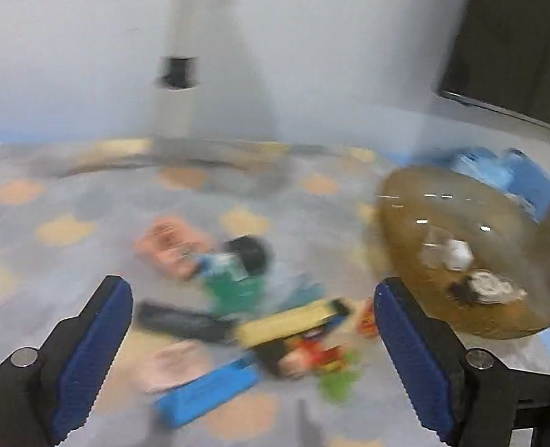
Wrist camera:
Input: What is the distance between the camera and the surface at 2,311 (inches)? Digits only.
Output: 9.6
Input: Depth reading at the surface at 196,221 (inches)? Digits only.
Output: 14.6
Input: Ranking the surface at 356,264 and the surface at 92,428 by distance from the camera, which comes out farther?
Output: surface at 356,264
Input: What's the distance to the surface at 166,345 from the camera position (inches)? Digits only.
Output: 10.9
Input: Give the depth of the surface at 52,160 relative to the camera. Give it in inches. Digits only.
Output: 14.2
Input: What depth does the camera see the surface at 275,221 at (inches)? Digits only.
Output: 16.5
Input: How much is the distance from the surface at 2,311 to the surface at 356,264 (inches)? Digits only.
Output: 13.4
